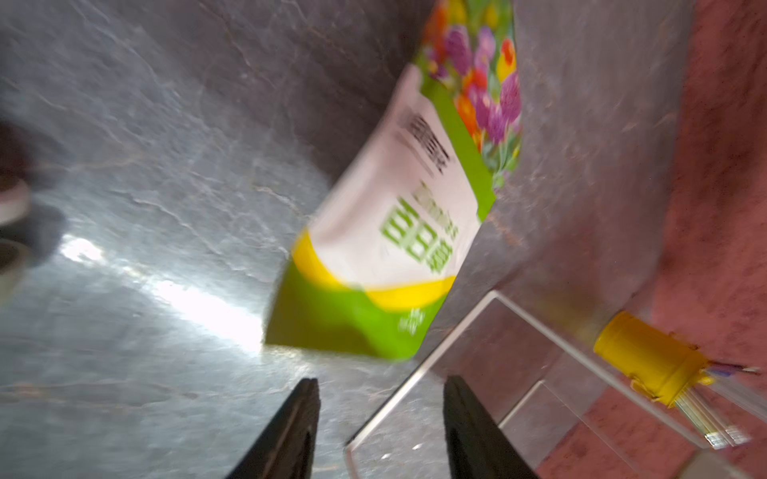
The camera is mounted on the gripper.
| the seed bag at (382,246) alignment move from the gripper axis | 0.001 m right, 0.034 m up |
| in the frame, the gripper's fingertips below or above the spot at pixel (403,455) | above |
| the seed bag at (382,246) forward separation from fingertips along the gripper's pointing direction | 0.036 m |
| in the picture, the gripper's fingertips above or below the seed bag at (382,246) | below |
